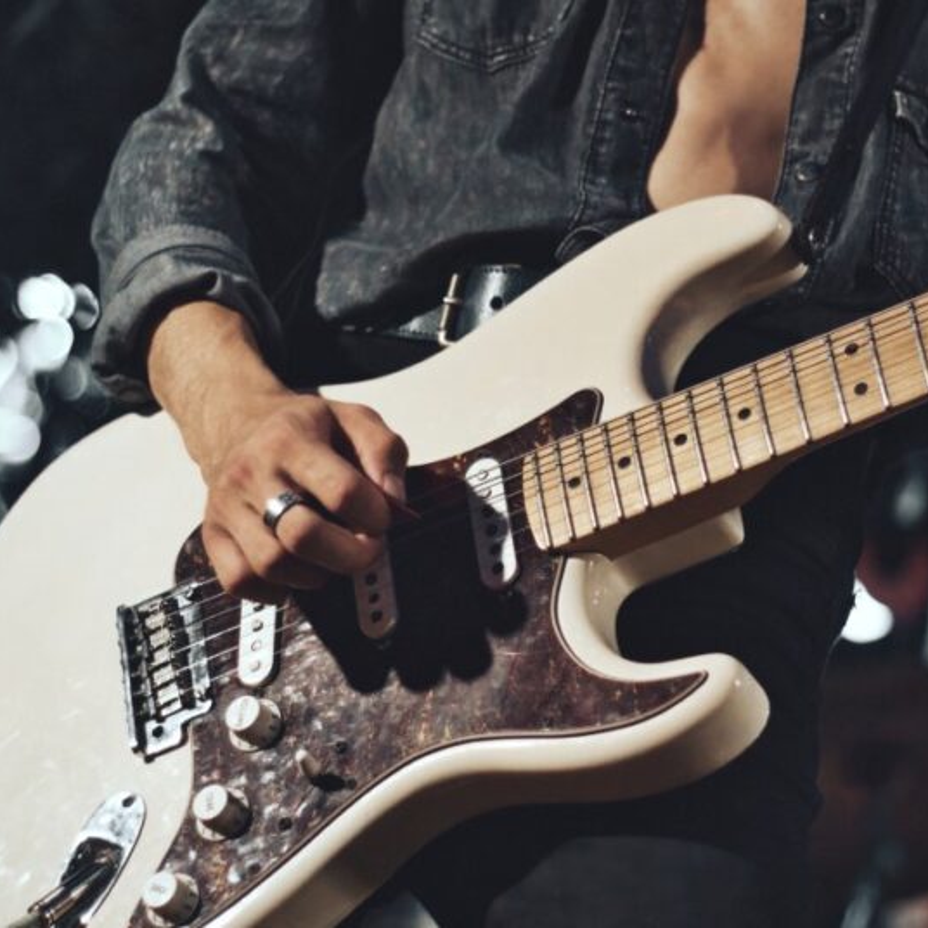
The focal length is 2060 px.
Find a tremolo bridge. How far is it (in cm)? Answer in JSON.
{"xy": [165, 665], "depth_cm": 105.7}
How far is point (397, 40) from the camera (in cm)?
128.3
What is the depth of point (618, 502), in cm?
98.7
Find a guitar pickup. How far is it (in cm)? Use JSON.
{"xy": [490, 523], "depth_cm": 101.9}
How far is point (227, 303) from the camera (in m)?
1.14
